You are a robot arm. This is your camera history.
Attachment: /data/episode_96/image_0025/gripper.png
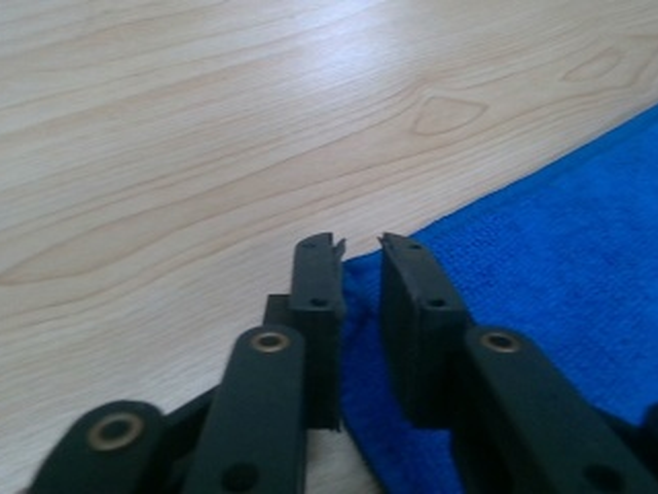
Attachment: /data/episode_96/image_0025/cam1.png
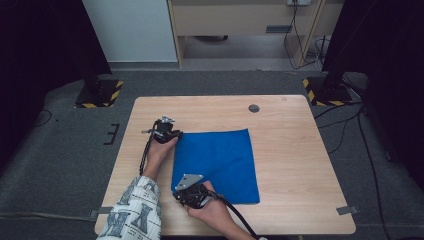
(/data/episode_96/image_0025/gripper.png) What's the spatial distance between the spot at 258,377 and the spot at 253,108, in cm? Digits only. 10.4
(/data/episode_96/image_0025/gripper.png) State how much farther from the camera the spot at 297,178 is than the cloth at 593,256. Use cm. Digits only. 2.1
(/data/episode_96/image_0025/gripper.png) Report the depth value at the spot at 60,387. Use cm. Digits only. 9.5
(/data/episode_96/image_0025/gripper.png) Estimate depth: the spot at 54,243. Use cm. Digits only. 11.2
